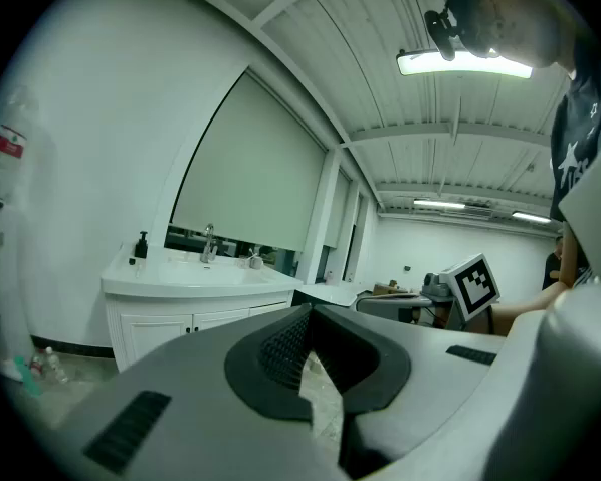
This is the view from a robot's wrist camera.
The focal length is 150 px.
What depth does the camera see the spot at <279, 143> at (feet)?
5.0 ft

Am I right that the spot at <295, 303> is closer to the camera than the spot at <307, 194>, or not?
yes

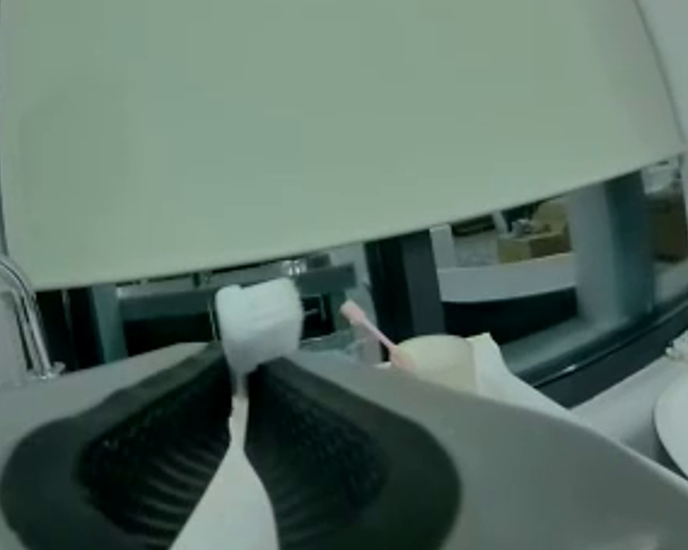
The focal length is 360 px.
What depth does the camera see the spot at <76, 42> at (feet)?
1.5 ft

